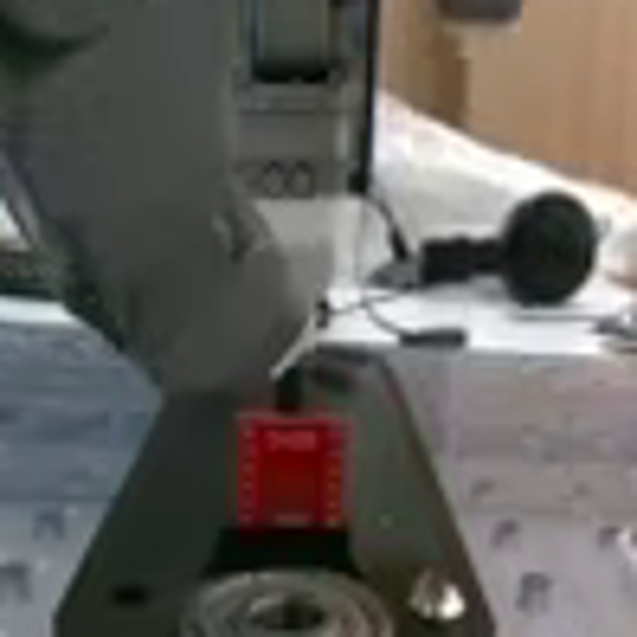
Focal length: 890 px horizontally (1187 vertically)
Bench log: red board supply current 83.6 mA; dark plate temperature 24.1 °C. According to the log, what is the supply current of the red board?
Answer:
The red board's supply current is 83.6 mA.
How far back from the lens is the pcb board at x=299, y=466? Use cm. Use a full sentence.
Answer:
The camera sees the pcb board at x=299, y=466 at a depth of 15.5 centimetres.
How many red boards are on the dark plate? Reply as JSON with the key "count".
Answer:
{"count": 1}
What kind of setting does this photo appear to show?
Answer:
A cluttered workbench
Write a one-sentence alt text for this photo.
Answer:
A small red circuit board sits on a dark tapered plate beneath a grey piece of equipment, with a round black object on a white surface behind.
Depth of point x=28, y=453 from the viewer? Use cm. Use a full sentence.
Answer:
From the lens, point x=28, y=453 is about 23.6 centimetres away.
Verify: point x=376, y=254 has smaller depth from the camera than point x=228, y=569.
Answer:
No.
